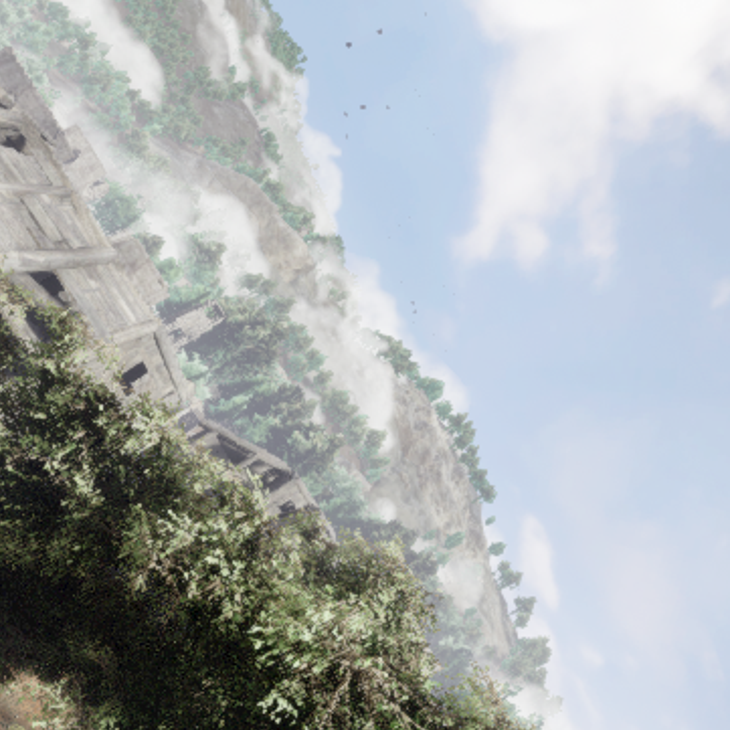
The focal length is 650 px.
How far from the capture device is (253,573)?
854 centimetres

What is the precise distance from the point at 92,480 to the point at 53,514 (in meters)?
0.69

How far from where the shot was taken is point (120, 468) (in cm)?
1030

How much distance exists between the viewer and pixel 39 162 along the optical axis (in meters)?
20.1

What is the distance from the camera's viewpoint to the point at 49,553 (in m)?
8.57

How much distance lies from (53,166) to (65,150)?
3752 centimetres

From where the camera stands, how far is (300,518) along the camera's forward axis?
35.2 feet

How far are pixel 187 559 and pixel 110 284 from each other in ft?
45.8

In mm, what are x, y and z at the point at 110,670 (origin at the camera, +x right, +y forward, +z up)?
(-3228, 7960, -3919)

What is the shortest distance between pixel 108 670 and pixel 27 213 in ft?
46.3

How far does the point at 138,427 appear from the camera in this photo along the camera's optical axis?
9.23 meters

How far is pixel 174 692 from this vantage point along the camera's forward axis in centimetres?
784

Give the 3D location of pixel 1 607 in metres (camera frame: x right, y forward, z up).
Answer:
(-5.51, 9.69, -3.74)

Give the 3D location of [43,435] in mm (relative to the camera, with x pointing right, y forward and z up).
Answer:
(-4942, 10112, -1176)

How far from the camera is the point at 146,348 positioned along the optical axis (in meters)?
20.9

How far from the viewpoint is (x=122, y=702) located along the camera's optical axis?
24.2 feet

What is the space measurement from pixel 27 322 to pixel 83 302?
73.0 inches
